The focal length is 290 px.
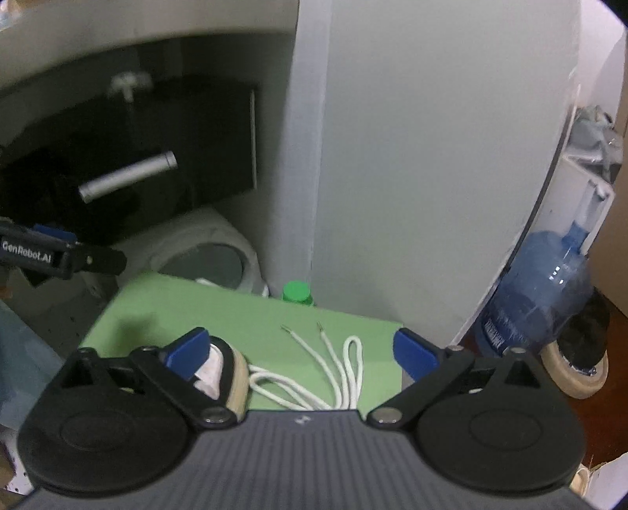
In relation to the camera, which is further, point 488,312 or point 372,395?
point 488,312

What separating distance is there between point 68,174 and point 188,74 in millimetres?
469

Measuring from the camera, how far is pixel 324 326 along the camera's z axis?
40.3 cm

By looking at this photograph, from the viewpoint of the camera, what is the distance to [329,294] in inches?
21.42

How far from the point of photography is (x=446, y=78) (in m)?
0.222

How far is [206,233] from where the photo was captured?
1.763ft

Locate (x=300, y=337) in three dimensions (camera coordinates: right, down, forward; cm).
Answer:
(-0.5, 10.4, 38.6)

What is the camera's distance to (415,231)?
13.45 inches

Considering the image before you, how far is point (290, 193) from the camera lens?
20.13 inches

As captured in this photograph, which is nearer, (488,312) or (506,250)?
(506,250)

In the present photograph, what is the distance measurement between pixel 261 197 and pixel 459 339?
45.5cm

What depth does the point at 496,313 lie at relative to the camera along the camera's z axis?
68.8 cm

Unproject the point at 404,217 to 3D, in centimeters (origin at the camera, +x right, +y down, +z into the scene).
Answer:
(12.4, -5.4, 34.6)

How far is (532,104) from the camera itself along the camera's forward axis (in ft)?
0.551

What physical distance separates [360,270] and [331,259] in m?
0.063

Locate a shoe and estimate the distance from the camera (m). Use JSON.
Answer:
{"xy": [230, 373], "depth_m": 0.267}

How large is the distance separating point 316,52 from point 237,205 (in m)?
0.429

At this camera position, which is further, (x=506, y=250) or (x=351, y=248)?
(x=351, y=248)
